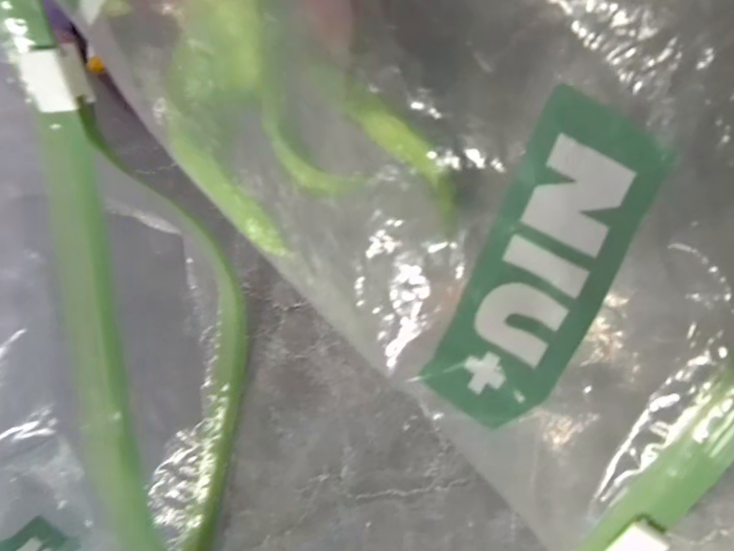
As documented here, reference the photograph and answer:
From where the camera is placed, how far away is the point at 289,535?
0.918 feet

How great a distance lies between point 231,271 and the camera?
1.016 ft

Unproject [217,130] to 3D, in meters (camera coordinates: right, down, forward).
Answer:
(-0.033, -0.033, 0.172)

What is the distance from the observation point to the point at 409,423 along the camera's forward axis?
22.4 cm

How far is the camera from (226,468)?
1.040ft

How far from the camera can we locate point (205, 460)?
32.8 cm

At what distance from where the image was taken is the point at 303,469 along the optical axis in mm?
272

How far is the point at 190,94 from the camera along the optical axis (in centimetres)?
17.4

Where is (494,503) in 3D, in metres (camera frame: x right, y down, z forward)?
(0.039, 0.063, 0.194)

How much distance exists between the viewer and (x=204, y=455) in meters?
0.33

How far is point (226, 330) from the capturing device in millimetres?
312
